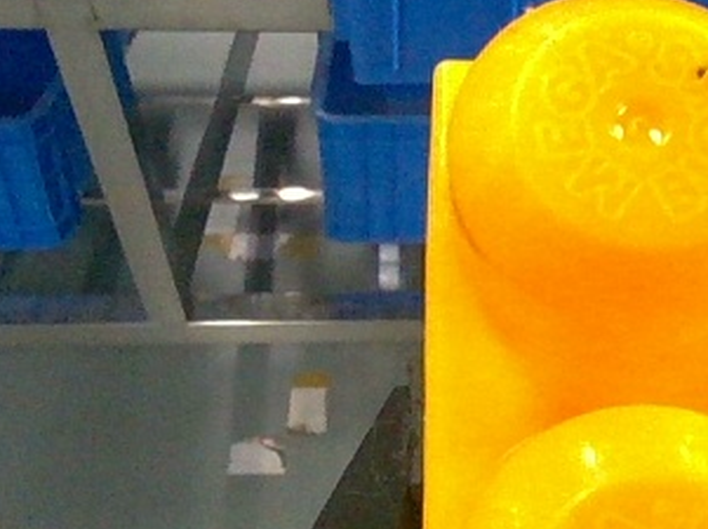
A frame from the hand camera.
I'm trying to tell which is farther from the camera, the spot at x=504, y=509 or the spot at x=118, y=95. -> the spot at x=118, y=95
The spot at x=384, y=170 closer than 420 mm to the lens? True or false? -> false
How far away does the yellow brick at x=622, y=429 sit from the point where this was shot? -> approximately 64 mm
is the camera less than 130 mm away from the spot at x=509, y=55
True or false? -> true
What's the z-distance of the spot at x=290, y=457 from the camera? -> approximately 1228 mm
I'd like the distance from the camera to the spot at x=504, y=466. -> approximately 68 mm
